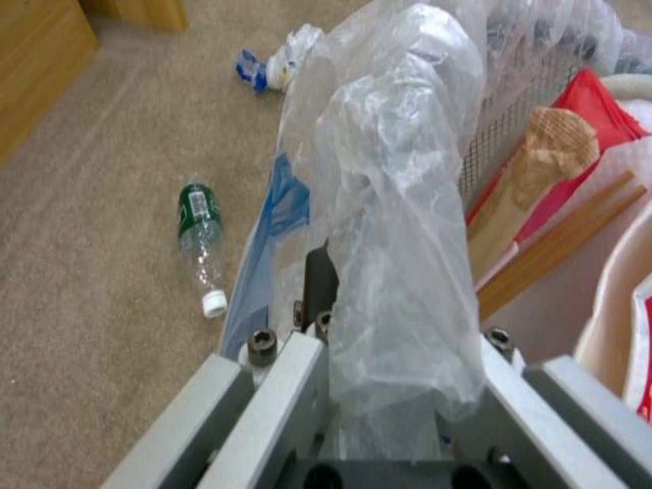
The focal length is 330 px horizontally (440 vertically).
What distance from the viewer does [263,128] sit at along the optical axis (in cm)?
58.1

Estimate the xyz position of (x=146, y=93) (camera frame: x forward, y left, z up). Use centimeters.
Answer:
(62.6, 34.1, 21.1)

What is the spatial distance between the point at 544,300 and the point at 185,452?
0.145 metres

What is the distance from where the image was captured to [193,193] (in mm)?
458

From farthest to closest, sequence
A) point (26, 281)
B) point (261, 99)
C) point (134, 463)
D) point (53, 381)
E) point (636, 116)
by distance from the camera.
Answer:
point (261, 99)
point (26, 281)
point (53, 381)
point (636, 116)
point (134, 463)

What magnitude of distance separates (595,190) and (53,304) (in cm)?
58.2

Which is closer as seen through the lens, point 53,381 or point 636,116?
point 636,116

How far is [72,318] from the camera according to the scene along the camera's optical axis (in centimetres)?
44.0

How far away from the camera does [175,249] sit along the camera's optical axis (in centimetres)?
48.3

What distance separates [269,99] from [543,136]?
557 millimetres

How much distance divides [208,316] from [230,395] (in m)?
0.374

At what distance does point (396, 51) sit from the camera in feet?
0.324

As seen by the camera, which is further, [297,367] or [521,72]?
[521,72]

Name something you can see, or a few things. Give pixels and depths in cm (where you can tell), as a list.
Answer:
- plastic bottle [199,248]: 43.4 cm
- wooden sticks [557,245]: 13.9 cm
- plastic bag [394,224]

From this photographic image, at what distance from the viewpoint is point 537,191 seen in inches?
4.67

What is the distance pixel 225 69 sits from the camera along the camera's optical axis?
651 millimetres

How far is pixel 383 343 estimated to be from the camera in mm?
82

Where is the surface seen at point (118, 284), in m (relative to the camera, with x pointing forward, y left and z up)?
(0.460, 0.290, -0.044)
